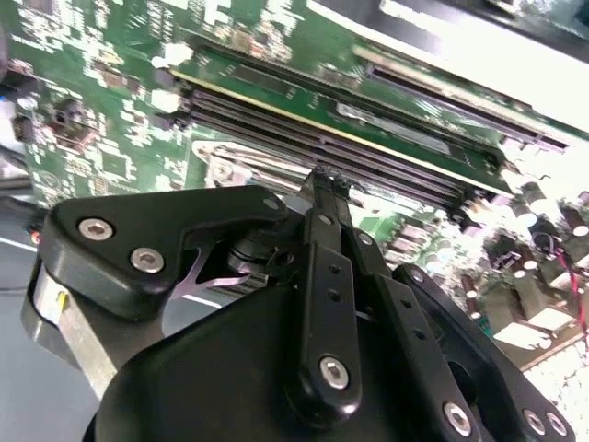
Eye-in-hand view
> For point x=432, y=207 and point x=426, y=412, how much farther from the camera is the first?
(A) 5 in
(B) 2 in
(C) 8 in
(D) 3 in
(A)
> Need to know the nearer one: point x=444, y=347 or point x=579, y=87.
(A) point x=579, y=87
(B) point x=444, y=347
(A)
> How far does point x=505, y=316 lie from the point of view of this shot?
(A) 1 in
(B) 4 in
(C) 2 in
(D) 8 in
(D)
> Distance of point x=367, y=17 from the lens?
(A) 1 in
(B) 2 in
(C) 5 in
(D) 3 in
(D)
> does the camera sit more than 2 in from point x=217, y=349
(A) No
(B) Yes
(B)
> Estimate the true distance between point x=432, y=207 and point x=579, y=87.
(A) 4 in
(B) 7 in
(A)
